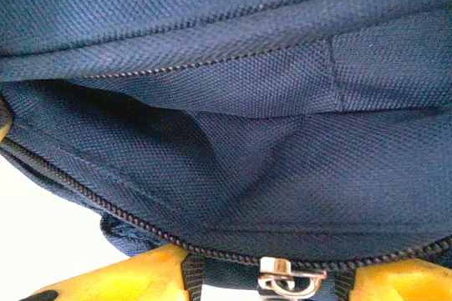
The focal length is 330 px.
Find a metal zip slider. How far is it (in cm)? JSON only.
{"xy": [282, 300], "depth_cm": 8.2}
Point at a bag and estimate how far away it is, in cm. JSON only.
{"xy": [309, 97], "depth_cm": 7.3}
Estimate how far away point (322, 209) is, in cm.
7.1
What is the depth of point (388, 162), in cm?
6.7
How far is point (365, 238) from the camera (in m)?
0.070
